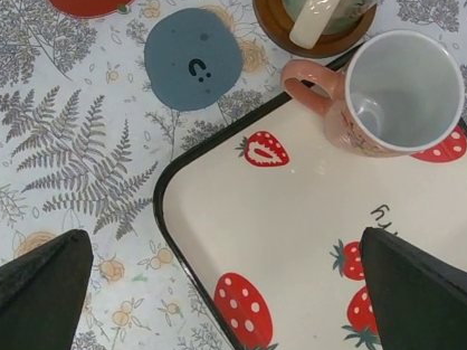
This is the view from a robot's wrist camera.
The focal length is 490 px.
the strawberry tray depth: 16 inches
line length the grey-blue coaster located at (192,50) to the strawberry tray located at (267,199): 6 inches
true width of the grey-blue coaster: 3 inches
